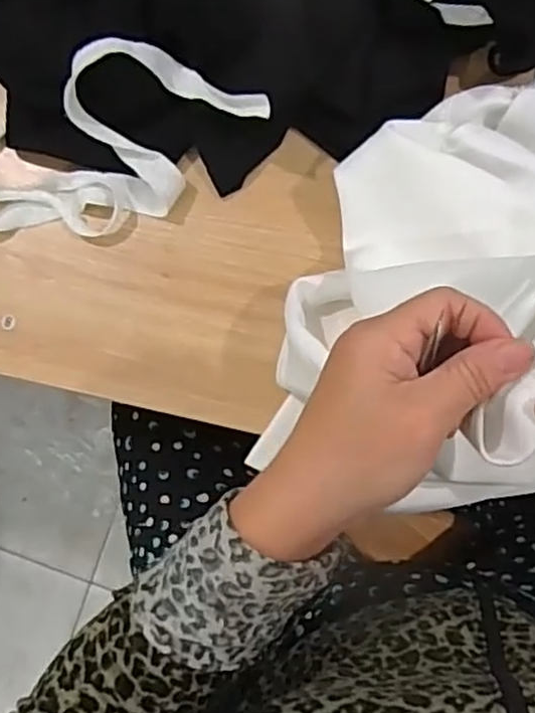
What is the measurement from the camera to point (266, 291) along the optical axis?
50.0cm

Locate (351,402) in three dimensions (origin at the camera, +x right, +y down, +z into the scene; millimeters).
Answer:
(33, 18, 270)

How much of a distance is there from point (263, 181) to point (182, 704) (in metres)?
0.352

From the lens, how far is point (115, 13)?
0.474 meters

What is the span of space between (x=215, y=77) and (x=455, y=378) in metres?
0.299

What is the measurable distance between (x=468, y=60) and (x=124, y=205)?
0.274 m

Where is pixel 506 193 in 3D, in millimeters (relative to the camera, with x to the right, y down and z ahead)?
(148, -101, 426)

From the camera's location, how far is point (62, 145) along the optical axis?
20.45 inches

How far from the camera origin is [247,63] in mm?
459

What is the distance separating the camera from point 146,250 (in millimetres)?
515

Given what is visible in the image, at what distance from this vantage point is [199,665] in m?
0.302

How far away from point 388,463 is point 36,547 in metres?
1.098

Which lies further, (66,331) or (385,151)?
(66,331)

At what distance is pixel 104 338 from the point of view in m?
0.509

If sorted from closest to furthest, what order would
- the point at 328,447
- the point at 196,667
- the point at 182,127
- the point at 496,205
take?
the point at 328,447
the point at 196,667
the point at 496,205
the point at 182,127

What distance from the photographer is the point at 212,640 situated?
0.297 m

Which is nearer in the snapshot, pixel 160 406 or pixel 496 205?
pixel 496 205

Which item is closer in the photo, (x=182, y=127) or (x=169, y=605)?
(x=169, y=605)

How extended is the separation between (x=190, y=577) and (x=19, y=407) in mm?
960

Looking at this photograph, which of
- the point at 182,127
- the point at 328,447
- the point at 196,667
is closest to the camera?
the point at 328,447

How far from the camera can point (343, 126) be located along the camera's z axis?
494 millimetres

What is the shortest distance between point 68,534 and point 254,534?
102.1 cm

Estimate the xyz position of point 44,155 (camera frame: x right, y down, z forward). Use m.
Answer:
(-0.172, -0.155, 0.530)
